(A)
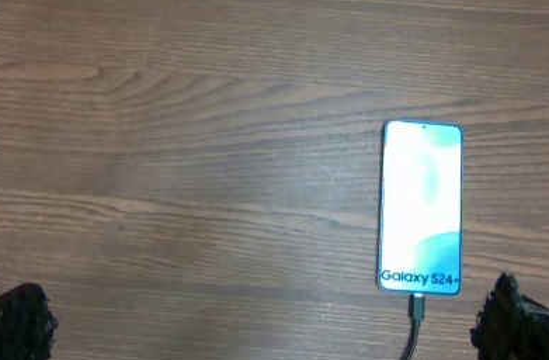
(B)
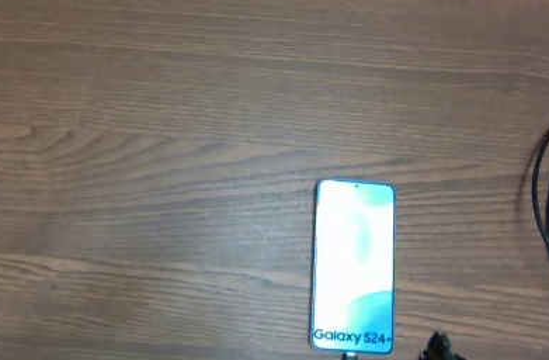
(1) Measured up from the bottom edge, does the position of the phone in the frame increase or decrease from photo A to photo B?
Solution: decrease
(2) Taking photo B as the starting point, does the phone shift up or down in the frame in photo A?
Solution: up
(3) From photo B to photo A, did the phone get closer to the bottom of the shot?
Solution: no
